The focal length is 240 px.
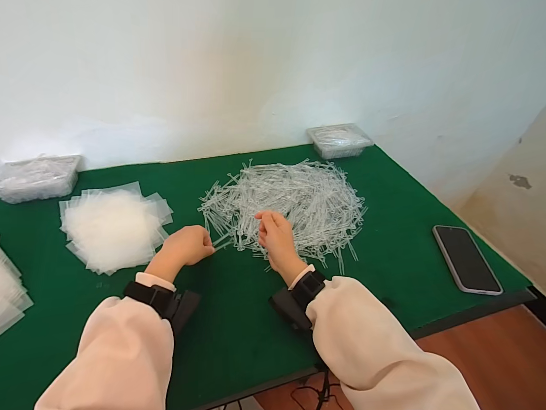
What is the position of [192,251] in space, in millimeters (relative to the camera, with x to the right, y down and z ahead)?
(-136, 78, 409)

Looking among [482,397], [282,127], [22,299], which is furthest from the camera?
[482,397]

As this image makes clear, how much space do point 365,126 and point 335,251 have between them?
1.721 feet

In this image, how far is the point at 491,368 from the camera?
3.381ft

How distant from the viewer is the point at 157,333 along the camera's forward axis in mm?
315

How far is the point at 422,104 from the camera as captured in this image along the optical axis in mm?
806

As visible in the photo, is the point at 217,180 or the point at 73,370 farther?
the point at 217,180

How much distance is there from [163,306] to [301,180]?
1.455ft

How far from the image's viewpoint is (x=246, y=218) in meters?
0.57

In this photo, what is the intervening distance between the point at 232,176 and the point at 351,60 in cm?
51.0

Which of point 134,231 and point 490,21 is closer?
point 134,231

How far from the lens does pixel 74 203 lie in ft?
1.78

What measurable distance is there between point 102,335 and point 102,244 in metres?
0.24

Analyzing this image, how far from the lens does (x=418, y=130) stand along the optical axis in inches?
35.25

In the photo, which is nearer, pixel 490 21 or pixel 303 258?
pixel 303 258

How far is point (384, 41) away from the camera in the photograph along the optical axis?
0.69 metres

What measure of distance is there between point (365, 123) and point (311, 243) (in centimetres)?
53.2

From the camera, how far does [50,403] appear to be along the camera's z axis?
10.61 inches

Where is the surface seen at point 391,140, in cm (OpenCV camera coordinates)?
(44.8, -24.4, 91.7)

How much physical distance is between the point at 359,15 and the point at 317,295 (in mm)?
749

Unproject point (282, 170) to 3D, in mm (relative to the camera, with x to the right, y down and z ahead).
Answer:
(28, -98, 696)

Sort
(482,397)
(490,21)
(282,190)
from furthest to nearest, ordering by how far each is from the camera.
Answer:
(490,21) → (482,397) → (282,190)

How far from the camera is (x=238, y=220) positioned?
56.7 centimetres
